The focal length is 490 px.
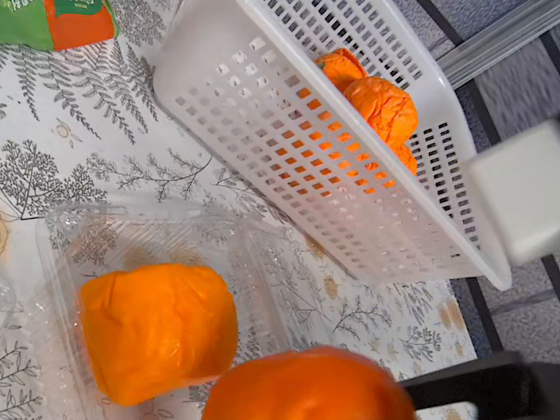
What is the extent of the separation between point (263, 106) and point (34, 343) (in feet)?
0.67

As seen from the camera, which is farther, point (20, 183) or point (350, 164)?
point (350, 164)

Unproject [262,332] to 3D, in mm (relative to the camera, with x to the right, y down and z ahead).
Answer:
(-13, 80, 345)

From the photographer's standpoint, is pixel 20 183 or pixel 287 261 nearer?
pixel 20 183

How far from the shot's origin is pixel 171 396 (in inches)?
9.88

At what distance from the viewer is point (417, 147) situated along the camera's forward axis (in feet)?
1.96

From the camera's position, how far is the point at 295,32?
53.1 cm

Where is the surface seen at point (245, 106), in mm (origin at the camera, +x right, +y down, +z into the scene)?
(-25, -62, 337)

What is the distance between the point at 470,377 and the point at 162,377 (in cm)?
11.6

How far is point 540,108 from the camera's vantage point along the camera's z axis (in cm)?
80.1

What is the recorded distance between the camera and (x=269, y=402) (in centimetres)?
17.2

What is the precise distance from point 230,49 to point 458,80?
0.62m

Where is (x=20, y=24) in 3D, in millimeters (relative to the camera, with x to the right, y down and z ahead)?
(-149, -103, 270)

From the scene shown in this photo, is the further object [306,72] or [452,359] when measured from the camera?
[452,359]

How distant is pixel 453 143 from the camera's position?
1.886 feet

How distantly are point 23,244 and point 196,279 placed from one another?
86mm

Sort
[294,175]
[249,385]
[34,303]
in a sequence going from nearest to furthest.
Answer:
[249,385]
[34,303]
[294,175]

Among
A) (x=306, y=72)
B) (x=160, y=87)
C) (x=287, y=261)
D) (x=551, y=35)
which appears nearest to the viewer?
(x=306, y=72)

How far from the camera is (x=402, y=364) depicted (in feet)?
1.66

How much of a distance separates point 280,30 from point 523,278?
58.0 cm

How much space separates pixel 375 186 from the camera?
38.0 cm

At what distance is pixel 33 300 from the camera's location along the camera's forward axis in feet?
0.68

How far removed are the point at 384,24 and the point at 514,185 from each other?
0.44 m
